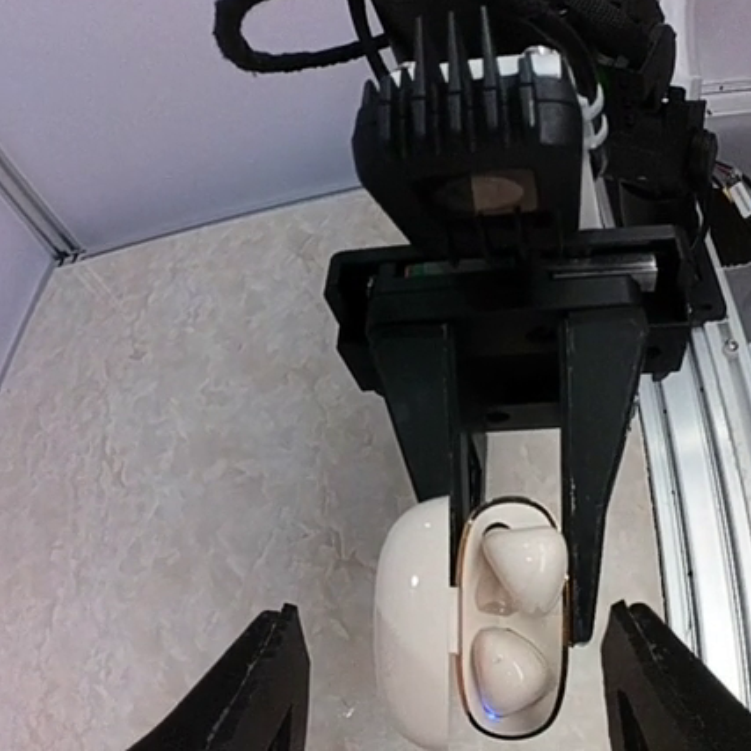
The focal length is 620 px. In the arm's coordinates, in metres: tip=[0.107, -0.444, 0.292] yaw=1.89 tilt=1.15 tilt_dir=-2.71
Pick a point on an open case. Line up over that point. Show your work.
Open case: at (408, 628)
Where the gripper would land: (474, 651)
Offset right in the picture ≈ -0.010 m
Offset up in the picture ≈ 0.003 m
Picture right, in the arm's axes = (cos(yaw), sin(yaw)) = (cos(1.89), sin(1.89)) = (-0.314, 0.949)
Picture up, in the arm's axes = (-sin(yaw), cos(yaw)) = (-0.949, -0.314)
Move = offset right × picture right + offset up × picture up = -0.010 × (-0.314, 0.949) + 0.003 × (-0.949, -0.314) = (0.000, -0.010) m
Goal = tip + move = (0.107, -0.444) + (0.000, -0.010) = (0.107, -0.454) m
Length of the move = √(0.000² + (-0.010)²) = 0.010 m
Lined up before the move (within 0.02 m)? 0.010 < 0.02, so yes
